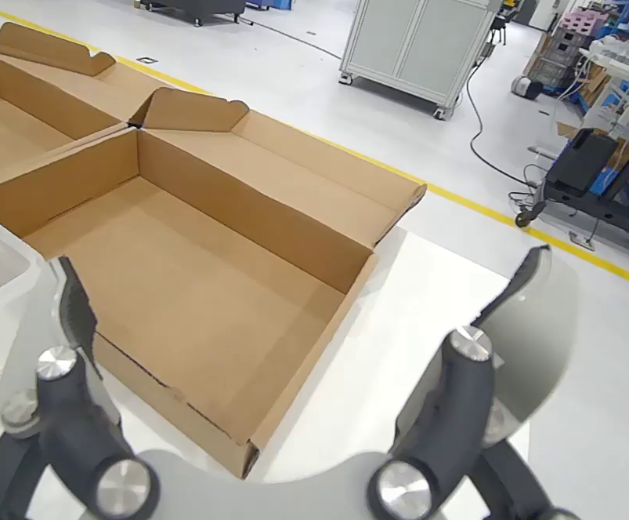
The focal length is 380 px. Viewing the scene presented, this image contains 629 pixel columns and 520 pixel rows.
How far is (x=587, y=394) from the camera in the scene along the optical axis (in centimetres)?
124.5

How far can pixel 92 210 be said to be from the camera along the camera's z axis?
1.342ft

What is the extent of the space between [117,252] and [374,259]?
0.265 metres

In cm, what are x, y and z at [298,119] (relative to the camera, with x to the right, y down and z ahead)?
(-11.2, -87.9, 229.1)

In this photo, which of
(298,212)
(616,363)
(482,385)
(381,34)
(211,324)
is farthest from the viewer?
(381,34)

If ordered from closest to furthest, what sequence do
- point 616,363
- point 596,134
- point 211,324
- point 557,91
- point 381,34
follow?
point 211,324 → point 616,363 → point 596,134 → point 381,34 → point 557,91

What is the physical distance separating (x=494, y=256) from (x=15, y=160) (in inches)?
66.90

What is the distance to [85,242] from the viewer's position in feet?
1.233

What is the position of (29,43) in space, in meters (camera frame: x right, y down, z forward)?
(-0.468, -0.354, 0.534)

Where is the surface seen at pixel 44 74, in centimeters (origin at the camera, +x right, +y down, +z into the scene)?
(-40.4, -27.5, 49.5)

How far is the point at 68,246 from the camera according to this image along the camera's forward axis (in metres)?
0.366

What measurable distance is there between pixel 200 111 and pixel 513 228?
179.3cm

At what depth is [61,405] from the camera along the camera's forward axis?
0.072 m

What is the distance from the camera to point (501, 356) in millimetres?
91

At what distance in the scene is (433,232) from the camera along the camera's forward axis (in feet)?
5.625

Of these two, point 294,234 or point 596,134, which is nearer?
point 294,234

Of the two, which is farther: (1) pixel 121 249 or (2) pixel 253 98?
(2) pixel 253 98

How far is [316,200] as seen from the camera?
0.453m

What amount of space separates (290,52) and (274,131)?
344.7 cm

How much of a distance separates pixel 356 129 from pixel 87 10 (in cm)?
296.6

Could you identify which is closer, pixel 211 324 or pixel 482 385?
pixel 482 385

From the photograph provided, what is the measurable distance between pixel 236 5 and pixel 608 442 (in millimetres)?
4720

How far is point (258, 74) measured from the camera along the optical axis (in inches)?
110.38
